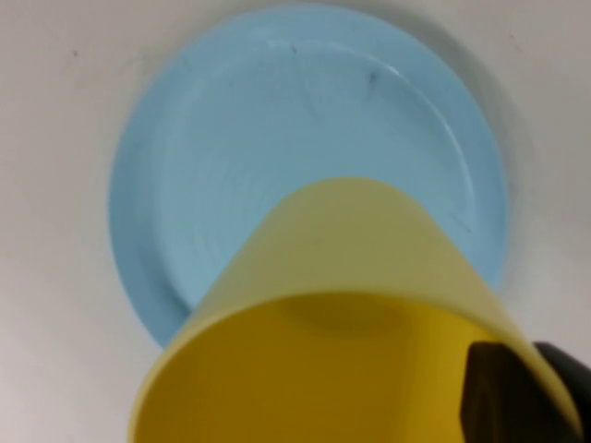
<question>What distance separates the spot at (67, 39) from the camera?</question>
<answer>29.8 cm</answer>
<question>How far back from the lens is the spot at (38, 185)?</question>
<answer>30.2 cm</answer>
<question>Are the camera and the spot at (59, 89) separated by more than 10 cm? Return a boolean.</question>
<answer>true</answer>
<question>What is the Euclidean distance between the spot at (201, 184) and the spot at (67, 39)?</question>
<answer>10.5 cm</answer>
